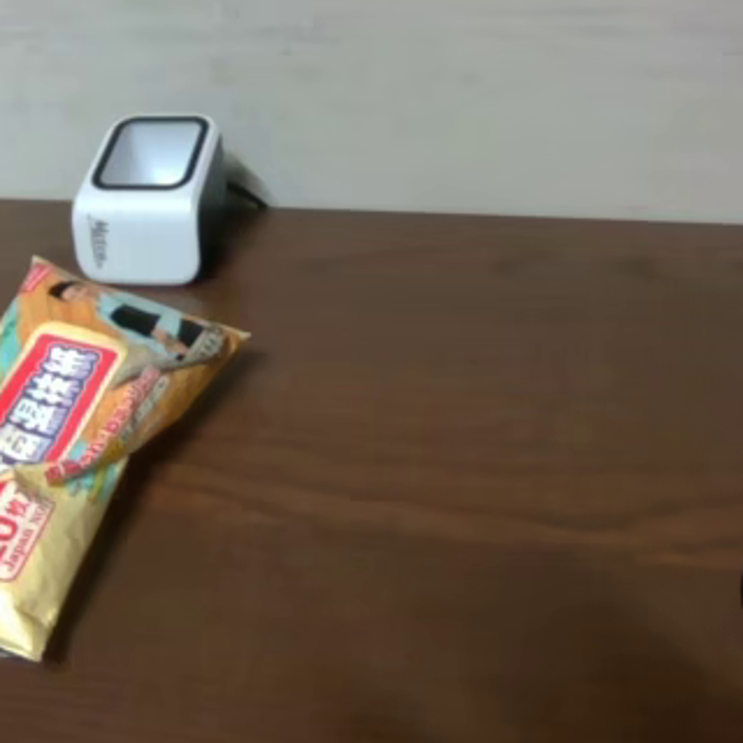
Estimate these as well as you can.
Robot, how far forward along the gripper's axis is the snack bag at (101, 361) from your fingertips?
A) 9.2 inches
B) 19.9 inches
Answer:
A)
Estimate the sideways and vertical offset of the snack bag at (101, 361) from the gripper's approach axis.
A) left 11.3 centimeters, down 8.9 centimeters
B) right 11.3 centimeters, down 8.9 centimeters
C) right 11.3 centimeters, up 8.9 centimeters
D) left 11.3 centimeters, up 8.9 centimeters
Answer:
A)
